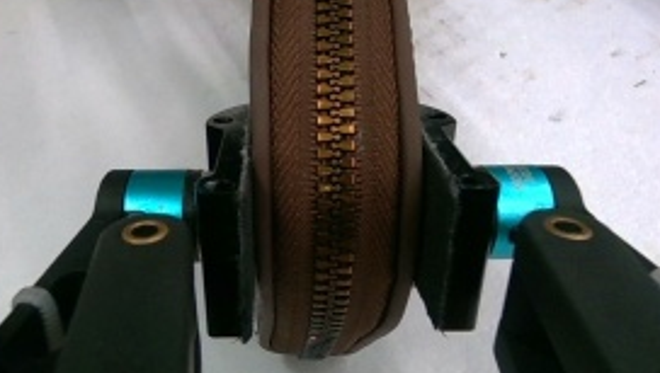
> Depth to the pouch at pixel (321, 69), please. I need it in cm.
I'd estimate 8.9 centimetres.
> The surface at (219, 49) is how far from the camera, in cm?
20.3 centimetres or so.
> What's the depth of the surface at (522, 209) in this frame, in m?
It's about 0.089 metres away.
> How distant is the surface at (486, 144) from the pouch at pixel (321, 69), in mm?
That's roughly 99 millimetres.
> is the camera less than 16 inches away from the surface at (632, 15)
Yes.
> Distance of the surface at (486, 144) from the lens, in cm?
Close to 17.4 centimetres.
